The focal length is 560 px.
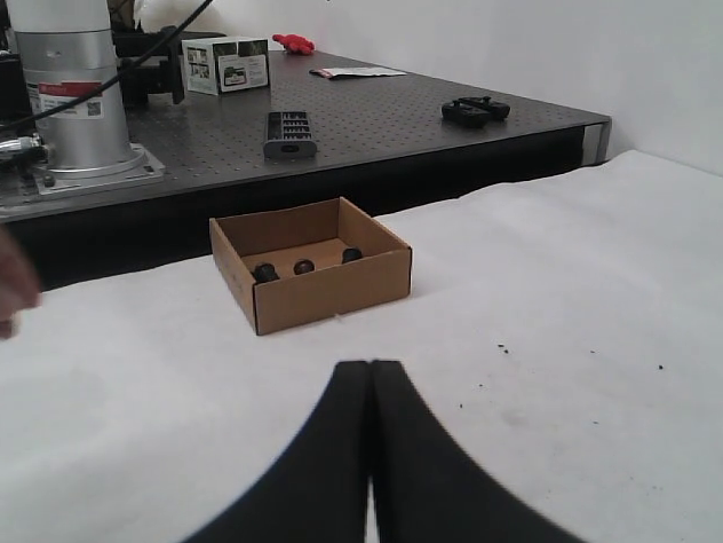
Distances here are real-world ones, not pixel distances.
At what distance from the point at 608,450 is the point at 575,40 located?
0.844 meters

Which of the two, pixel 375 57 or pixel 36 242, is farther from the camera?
pixel 375 57

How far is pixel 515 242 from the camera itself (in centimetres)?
63.7

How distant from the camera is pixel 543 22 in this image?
1.033 metres

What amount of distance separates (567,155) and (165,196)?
0.651m

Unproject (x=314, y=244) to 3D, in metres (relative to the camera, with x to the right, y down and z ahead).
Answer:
(-0.053, -0.030, 0.623)

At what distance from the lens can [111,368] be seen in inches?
17.04

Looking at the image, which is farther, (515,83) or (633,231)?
(515,83)

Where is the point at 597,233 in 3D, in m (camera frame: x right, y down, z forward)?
(0.275, -0.045, 0.659)

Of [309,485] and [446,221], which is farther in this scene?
[446,221]

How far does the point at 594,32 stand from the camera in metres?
0.951

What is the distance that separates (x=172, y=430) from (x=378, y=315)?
19.6 cm

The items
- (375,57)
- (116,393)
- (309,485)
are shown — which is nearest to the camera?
(309,485)

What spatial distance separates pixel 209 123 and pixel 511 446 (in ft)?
2.425

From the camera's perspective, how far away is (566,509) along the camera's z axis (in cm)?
32.0

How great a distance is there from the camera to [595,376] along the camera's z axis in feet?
1.394

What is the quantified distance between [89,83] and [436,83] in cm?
85.6

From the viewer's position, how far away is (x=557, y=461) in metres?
0.352

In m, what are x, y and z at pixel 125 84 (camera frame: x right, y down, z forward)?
(-0.407, -0.323, 0.970)

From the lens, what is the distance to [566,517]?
0.315 m

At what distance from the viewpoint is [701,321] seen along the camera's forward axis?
1.620 ft

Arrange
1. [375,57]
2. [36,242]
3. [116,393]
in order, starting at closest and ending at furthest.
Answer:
1. [116,393]
2. [36,242]
3. [375,57]

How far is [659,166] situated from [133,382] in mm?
821
